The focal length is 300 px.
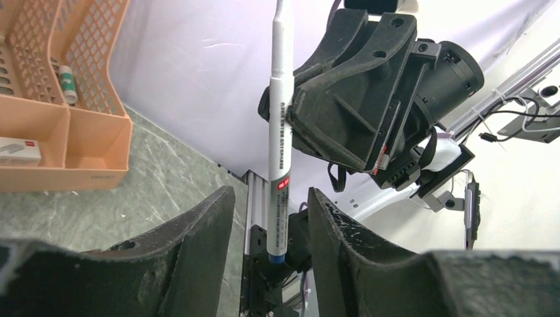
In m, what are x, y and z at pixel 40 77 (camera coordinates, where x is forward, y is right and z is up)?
(0.410, -0.335, 0.113)

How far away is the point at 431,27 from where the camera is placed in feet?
2.144

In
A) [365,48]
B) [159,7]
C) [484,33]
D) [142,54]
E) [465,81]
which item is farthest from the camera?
[484,33]

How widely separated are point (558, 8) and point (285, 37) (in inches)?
34.69

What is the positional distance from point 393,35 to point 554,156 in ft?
4.373

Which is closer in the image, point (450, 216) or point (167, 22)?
point (167, 22)

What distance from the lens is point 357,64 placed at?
6.11 inches

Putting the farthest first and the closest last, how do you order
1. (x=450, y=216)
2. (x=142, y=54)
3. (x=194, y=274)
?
(x=450, y=216) > (x=142, y=54) > (x=194, y=274)

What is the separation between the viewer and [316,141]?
147mm

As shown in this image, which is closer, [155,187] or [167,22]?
[155,187]

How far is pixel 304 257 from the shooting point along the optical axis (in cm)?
46.7

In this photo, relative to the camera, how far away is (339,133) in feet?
0.547

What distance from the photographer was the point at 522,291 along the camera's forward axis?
3.1cm

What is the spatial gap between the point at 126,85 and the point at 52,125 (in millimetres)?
301

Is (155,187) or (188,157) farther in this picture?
(188,157)

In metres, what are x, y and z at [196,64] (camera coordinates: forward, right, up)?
(0.625, -0.176, 0.200)

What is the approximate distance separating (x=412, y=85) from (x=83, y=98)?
0.526m

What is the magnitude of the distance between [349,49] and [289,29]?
0.084m

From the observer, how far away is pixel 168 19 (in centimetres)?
57.9

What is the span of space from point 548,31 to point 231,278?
0.885 metres

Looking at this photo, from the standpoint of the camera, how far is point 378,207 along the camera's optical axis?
49.3cm

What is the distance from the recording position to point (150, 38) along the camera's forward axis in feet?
1.952

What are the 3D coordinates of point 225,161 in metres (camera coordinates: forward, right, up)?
(0.750, -0.137, -0.007)
